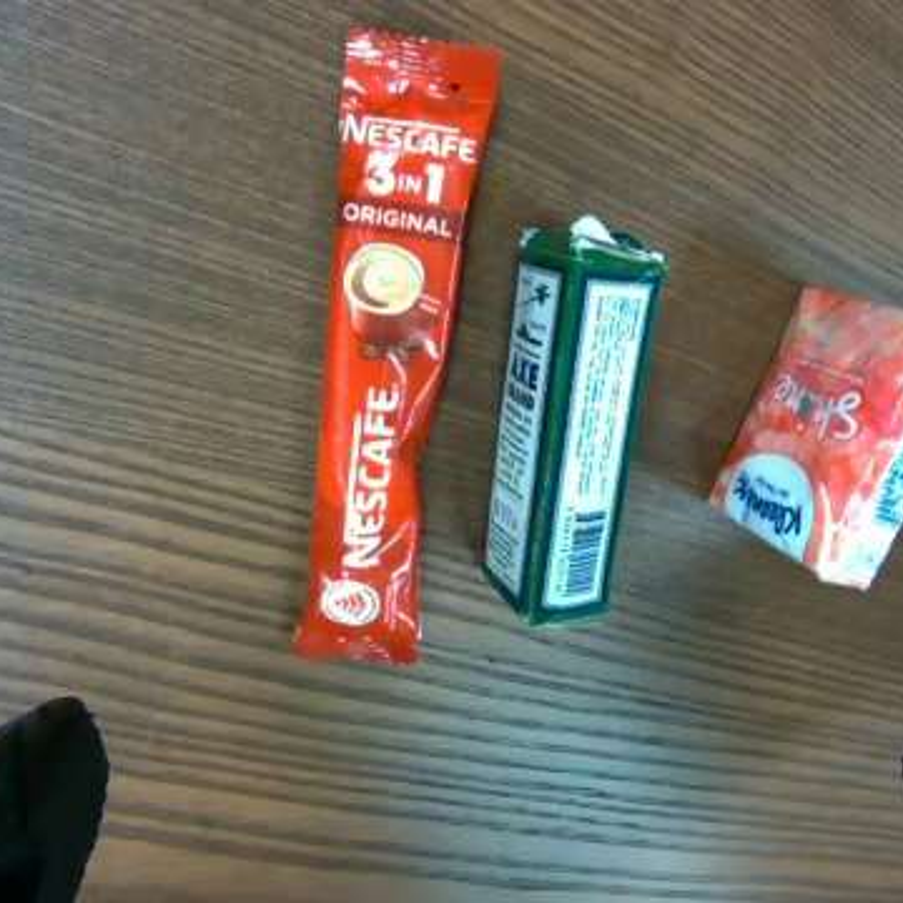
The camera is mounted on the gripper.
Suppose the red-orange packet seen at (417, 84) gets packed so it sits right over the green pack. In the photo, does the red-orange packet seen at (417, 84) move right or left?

right

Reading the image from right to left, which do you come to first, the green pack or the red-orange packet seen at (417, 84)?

the green pack

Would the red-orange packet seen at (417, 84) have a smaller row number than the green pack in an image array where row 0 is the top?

yes

